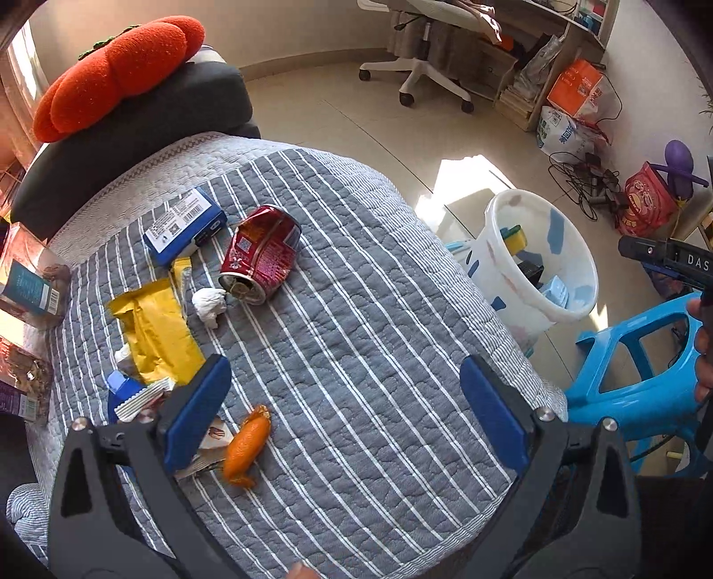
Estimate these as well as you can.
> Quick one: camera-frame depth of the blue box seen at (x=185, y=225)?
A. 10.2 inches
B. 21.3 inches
A.
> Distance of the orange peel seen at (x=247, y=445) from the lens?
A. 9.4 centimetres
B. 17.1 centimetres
B.
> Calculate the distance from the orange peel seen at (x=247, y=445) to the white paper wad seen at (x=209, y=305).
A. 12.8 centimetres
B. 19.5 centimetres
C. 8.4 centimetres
A.
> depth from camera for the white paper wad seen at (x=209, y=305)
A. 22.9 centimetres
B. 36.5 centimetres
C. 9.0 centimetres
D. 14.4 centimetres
A.
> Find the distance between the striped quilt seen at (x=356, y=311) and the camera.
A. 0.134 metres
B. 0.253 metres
B.
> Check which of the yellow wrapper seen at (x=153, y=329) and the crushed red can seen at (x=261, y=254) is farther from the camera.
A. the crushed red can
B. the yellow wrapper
A.
